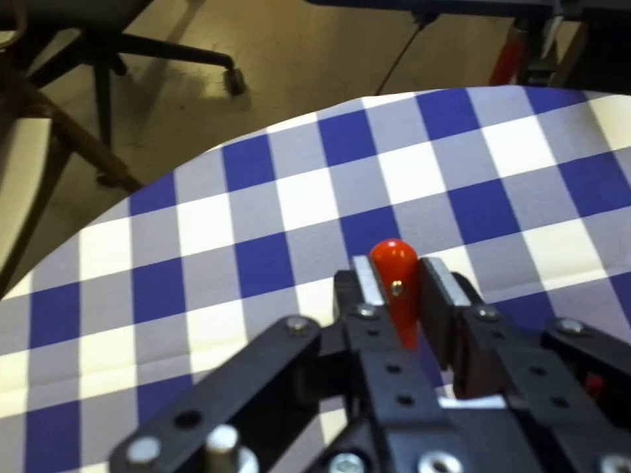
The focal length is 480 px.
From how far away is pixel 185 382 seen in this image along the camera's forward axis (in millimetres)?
335

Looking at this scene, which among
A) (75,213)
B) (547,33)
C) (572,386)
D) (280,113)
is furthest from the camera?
(280,113)

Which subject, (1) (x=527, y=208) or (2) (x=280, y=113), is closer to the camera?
(1) (x=527, y=208)

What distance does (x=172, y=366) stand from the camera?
0.34m

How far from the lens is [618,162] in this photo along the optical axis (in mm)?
350

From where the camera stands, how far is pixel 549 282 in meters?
0.33

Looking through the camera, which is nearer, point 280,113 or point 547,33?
point 547,33

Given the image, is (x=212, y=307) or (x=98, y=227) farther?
(x=98, y=227)

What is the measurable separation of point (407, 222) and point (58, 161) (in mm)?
775

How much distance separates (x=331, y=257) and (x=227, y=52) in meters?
1.25

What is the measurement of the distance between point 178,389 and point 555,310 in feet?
0.85

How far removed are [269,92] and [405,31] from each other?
1.372ft

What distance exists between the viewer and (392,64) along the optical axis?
1322mm

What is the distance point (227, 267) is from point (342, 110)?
0.520 ft

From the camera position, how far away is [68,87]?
1463 mm

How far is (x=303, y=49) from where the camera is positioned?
4.585ft

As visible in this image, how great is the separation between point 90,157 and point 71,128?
8.6cm

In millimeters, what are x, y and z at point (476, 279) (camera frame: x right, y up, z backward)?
(110, -30, -334)

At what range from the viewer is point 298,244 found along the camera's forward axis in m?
0.36

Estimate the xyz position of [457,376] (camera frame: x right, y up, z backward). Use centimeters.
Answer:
(3.8, -3.8, -13.1)

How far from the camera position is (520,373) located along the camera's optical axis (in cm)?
9.8

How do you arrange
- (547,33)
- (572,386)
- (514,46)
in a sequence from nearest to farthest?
(572,386) < (547,33) < (514,46)

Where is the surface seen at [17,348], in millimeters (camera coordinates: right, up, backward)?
(-225, -85, -360)
